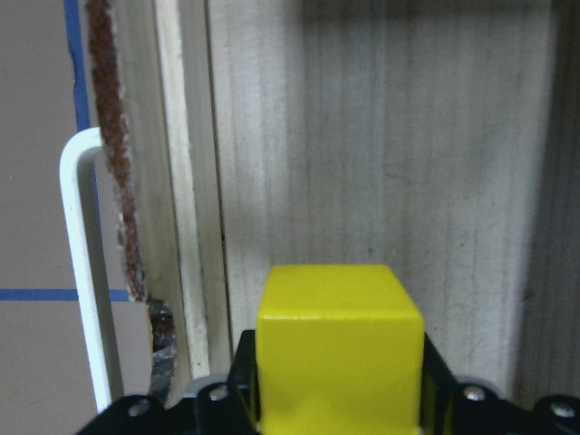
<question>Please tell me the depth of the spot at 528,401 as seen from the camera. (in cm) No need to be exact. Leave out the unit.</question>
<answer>22</answer>
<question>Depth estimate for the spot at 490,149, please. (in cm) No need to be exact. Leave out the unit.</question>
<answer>19</answer>
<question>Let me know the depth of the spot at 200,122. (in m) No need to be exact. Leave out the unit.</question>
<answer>0.17</answer>
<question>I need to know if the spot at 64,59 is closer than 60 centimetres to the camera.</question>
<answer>yes</answer>
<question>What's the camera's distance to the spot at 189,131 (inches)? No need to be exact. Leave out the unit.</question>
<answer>6</answer>
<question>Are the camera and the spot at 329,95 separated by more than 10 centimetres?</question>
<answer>yes</answer>
